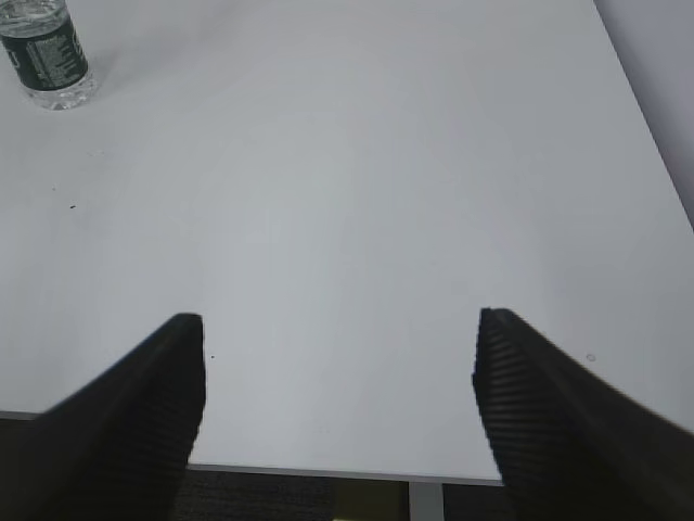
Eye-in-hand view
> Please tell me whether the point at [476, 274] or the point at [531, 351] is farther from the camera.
The point at [476, 274] is the farther one.
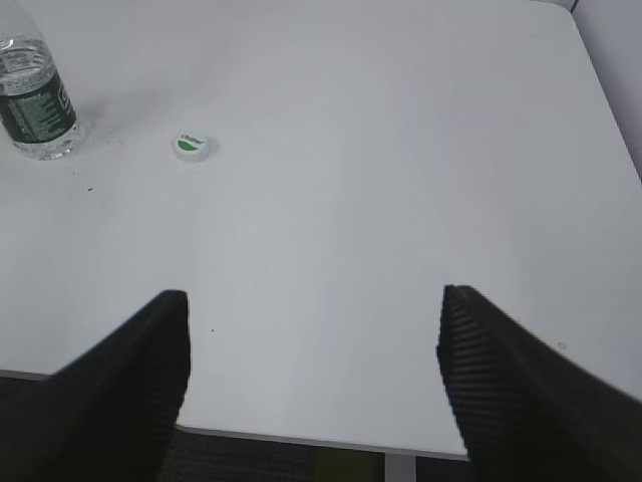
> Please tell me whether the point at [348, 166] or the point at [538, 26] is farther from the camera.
The point at [538, 26] is the farther one.
